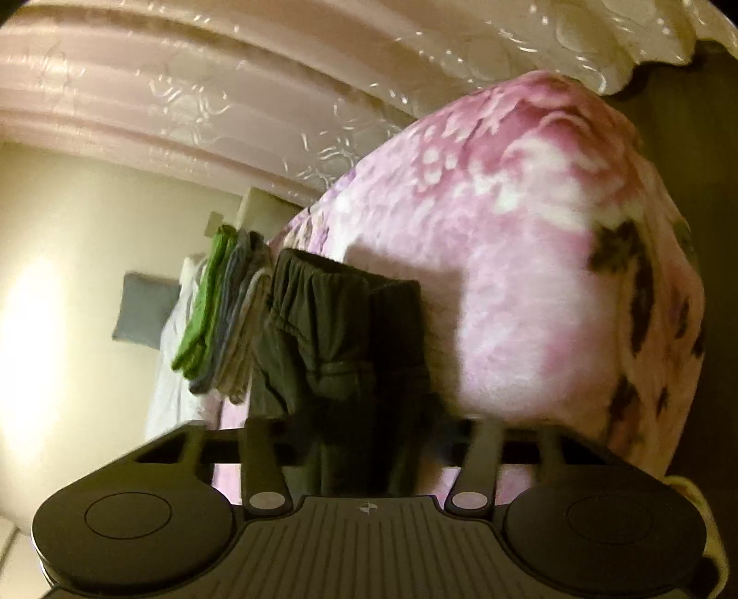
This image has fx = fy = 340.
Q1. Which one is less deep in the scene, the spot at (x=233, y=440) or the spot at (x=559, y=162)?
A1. the spot at (x=233, y=440)

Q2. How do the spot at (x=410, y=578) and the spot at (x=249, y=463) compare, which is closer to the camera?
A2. the spot at (x=410, y=578)

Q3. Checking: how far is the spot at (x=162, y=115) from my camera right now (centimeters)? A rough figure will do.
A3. 105 cm

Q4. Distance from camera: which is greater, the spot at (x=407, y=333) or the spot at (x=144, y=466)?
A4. the spot at (x=407, y=333)

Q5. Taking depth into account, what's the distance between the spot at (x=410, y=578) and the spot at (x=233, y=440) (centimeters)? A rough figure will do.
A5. 6 cm

